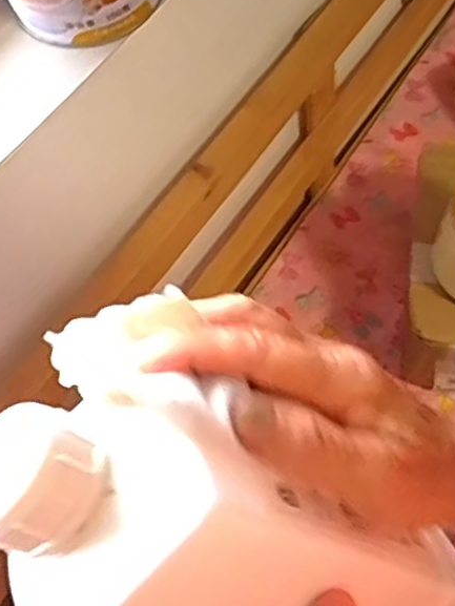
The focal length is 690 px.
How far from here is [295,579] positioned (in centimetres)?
24.6

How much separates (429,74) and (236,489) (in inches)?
32.08

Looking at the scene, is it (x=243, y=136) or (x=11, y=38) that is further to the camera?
(x=243, y=136)

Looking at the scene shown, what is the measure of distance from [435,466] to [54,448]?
131 millimetres

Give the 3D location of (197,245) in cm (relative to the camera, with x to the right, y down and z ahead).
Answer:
(-3.2, -6.8, 79.5)

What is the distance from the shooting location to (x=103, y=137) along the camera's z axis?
0.853 metres

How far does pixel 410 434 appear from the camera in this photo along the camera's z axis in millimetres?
244

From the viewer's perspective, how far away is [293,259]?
0.838 metres

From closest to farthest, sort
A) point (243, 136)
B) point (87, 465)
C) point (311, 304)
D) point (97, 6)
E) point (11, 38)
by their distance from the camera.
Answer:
point (87, 465) < point (97, 6) < point (11, 38) < point (243, 136) < point (311, 304)

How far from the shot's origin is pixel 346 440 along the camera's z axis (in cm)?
23.6

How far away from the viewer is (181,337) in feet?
0.784

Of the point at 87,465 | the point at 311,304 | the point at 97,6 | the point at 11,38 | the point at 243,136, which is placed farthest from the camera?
the point at 311,304

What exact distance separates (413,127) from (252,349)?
730 millimetres

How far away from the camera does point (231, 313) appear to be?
259 mm

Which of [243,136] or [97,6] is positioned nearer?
[97,6]

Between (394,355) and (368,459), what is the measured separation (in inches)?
22.87

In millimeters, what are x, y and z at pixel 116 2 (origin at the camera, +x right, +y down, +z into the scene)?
(-67, -185, 421)

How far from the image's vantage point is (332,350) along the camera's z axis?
25.0 centimetres

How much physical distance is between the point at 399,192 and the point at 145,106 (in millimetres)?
332

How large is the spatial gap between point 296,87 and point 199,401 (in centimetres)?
41.2

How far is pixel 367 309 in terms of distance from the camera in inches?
31.90

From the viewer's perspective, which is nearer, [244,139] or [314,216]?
[244,139]

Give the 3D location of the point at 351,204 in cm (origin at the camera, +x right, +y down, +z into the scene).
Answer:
(15.6, -12.5, 84.5)
